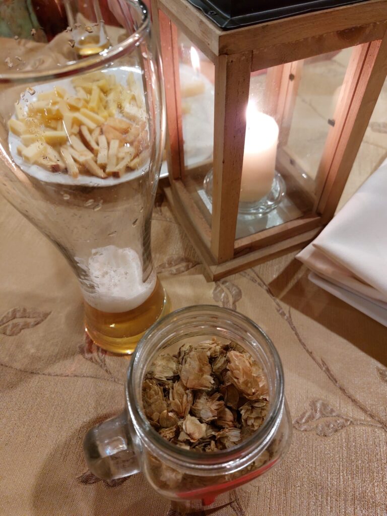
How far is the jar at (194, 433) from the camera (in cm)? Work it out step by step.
Edges: (85, 434), (291, 434)
True size ≈ 12.0 cm
Size in the image = 291 - 85 = 206 px
Focal length ≈ 360 px
Depth = focal length · true size / size in the image = 360 · 12.0 / 206 = 21.0 cm
